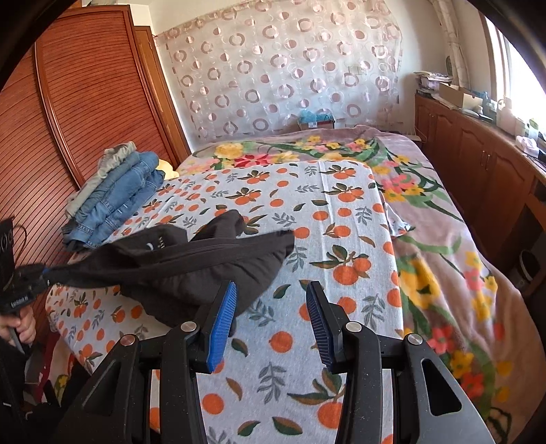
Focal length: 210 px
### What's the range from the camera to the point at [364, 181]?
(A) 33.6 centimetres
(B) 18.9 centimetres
(A) 33.6 centimetres

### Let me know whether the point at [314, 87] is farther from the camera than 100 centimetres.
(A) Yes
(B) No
(A) Yes

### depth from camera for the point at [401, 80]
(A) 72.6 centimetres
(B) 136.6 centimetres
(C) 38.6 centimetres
(B) 136.6 centimetres

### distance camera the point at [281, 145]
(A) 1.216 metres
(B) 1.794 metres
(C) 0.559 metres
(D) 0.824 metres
(A) 1.216 metres

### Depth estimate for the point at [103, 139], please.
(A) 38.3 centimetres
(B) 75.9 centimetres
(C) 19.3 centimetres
(B) 75.9 centimetres

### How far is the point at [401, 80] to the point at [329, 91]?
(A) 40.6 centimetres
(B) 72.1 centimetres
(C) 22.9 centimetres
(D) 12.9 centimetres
(B) 72.1 centimetres

